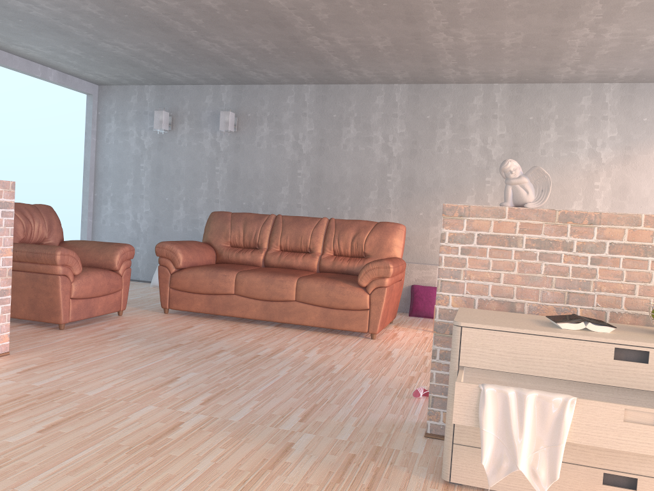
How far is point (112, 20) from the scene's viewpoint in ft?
15.3

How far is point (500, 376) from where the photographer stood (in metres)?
2.16

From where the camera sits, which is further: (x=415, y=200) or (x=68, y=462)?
(x=415, y=200)

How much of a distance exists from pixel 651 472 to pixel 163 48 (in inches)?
202

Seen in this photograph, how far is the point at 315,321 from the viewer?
4707mm

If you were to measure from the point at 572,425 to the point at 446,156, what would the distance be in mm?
4597

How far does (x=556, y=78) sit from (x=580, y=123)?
514mm

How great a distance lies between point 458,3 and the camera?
385 centimetres

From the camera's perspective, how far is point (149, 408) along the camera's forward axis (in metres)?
2.70

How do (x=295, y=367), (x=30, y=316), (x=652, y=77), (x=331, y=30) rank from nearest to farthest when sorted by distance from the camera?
(x=295, y=367), (x=30, y=316), (x=331, y=30), (x=652, y=77)

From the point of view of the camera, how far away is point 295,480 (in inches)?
81.1

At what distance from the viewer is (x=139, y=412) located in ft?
8.68

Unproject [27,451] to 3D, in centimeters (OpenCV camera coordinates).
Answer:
(-114, 78, 216)

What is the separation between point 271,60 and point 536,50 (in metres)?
2.45

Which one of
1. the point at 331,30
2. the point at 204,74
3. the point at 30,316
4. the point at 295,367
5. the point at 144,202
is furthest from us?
the point at 144,202

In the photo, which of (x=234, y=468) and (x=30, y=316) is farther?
(x=30, y=316)

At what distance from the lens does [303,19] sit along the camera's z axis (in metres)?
4.36

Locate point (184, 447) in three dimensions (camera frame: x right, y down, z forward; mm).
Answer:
(-576, 813, 2286)

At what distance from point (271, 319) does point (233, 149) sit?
2.72 m

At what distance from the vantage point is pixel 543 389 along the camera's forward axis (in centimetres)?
212

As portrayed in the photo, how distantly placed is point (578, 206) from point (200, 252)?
378cm

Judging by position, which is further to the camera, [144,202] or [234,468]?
[144,202]

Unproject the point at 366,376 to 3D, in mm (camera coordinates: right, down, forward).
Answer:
(242, 808, 3487)
